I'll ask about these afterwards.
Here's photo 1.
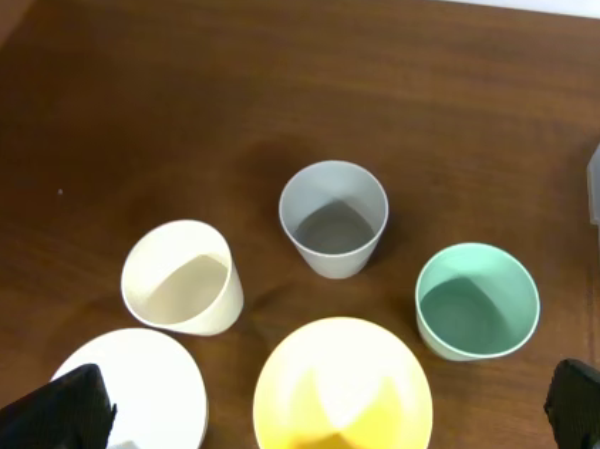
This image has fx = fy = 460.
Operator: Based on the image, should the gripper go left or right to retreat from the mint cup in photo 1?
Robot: left
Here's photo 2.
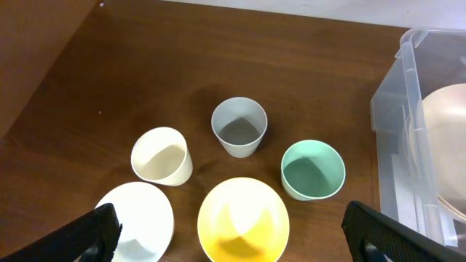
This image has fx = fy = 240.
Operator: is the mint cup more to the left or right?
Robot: right
